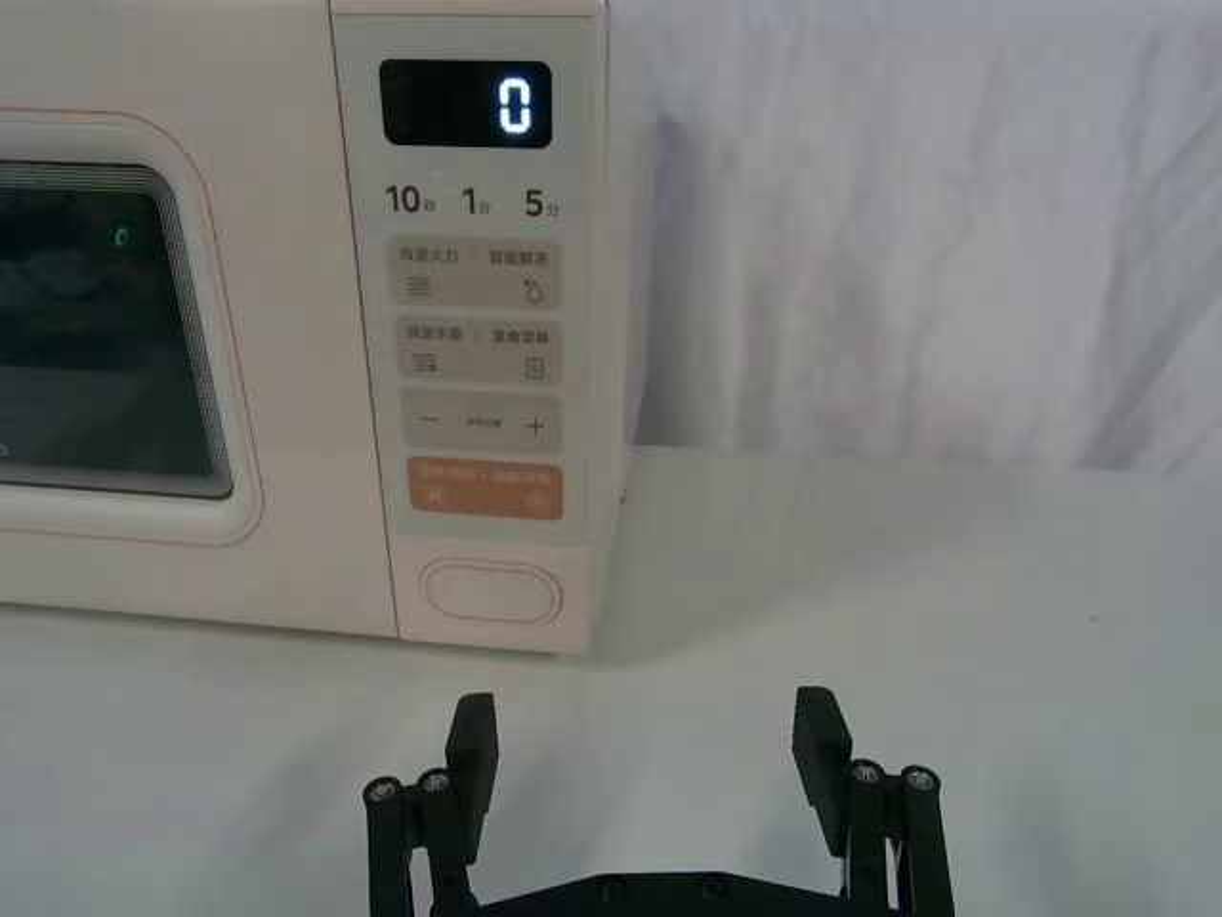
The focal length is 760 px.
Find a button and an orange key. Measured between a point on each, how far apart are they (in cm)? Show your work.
Button: pixel (493, 591), depth ≈ 30.0 cm
Orange key: pixel (485, 490), depth ≈ 28.1 cm
Difference in the image plane ≈ 4.1 cm
Depth difference = 30.0 - 28.1 = 1.9 cm
Straight-line distance = sqrt(difference in the image plane^2 + depth difference^2) = sqrt(4.1^2 + 1.9^2) = 4.5 cm
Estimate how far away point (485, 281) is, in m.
0.25
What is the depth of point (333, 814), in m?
0.25
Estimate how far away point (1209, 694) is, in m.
0.32
